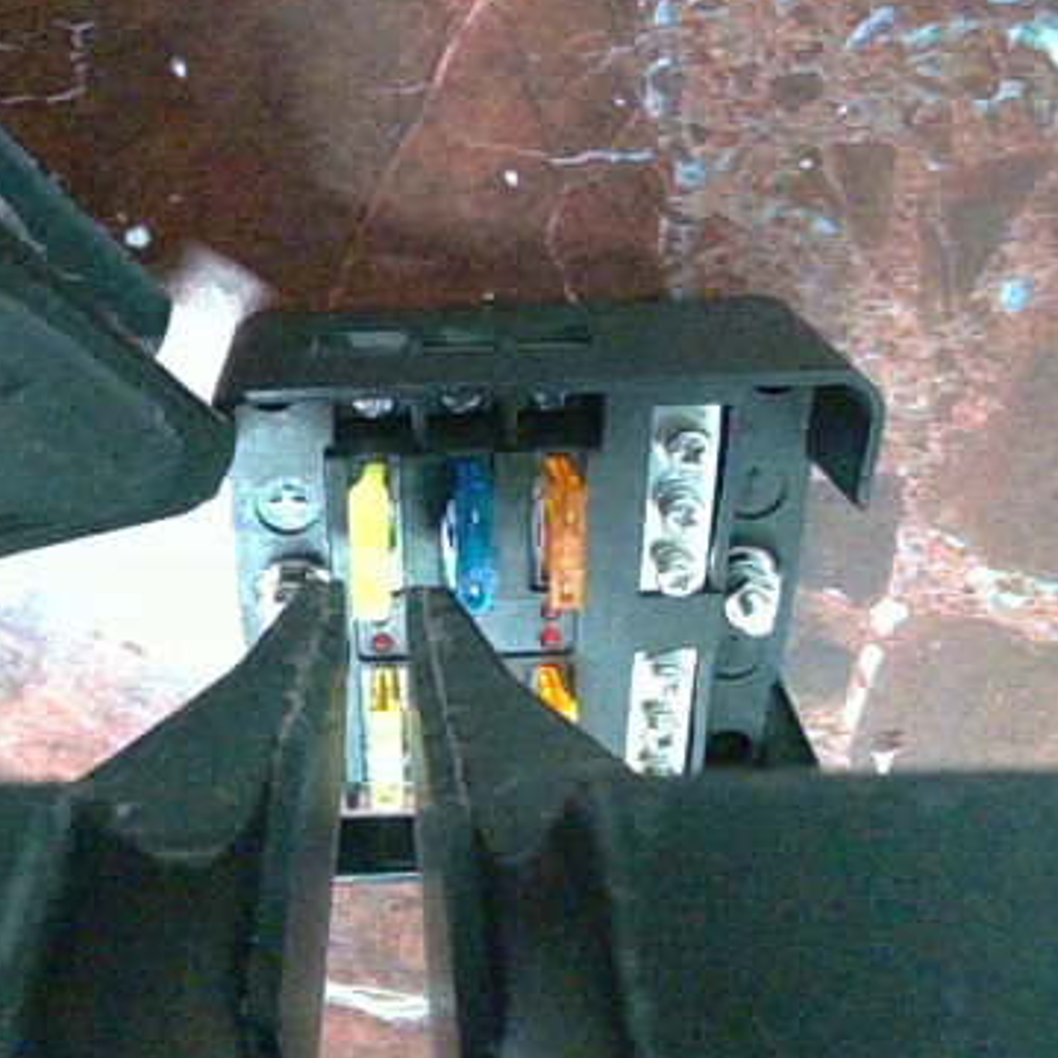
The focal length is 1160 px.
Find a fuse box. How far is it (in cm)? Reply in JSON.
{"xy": [589, 468], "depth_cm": 15.5}
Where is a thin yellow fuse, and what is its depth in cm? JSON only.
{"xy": [371, 583], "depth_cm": 15.8}
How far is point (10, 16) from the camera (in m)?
0.153
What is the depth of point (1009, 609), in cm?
19.7
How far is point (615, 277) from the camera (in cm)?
17.1
